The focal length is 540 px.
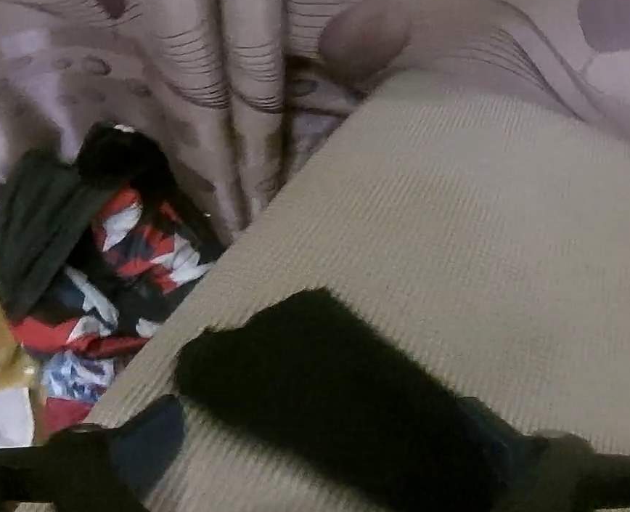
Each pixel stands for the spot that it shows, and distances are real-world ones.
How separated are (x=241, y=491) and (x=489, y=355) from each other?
0.294 ft

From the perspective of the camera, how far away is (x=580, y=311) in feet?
0.599

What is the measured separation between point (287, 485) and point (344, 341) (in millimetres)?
48

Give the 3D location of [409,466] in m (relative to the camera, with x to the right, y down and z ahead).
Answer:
(0.025, 0.056, 0.135)

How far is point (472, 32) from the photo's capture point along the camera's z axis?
12.56 inches

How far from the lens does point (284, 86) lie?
0.357m

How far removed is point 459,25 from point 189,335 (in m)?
0.265

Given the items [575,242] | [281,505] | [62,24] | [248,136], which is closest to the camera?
[281,505]

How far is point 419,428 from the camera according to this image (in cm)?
14.1

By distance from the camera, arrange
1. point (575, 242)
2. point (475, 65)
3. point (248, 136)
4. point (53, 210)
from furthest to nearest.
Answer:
1. point (53, 210)
2. point (248, 136)
3. point (475, 65)
4. point (575, 242)

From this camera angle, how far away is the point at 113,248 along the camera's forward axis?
51.2 centimetres

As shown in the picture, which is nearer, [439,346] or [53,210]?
[439,346]

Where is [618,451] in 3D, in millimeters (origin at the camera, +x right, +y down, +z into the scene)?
(96, 61, 144)

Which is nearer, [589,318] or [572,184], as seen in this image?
[589,318]

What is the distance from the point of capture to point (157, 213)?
520mm

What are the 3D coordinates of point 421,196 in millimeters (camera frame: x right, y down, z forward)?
(44, -25, 221)

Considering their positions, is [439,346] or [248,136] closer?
[439,346]

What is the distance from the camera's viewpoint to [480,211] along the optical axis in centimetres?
21.6

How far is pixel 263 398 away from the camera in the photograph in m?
0.152

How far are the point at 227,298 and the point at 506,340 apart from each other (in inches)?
3.76

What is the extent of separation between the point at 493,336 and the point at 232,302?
0.290 ft

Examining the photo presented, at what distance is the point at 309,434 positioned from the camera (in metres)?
0.145

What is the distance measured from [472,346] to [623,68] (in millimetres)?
253
